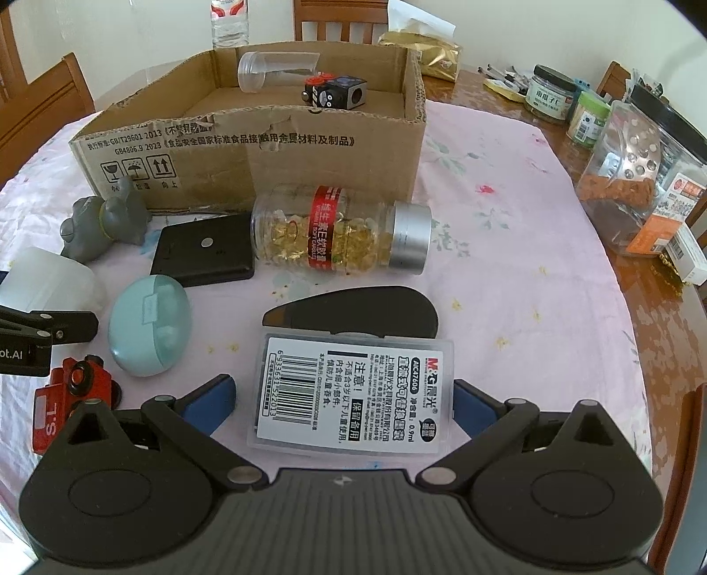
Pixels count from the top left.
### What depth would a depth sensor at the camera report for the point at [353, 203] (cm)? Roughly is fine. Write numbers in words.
sixteen centimetres

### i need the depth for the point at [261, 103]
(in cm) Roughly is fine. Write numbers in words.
thirty centimetres

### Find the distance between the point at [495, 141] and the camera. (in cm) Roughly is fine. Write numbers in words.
thirty centimetres

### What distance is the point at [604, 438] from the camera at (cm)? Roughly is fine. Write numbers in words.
six centimetres

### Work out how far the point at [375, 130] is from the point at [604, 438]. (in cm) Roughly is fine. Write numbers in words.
sixteen centimetres

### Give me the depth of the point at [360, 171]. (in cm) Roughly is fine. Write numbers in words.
seventeen centimetres

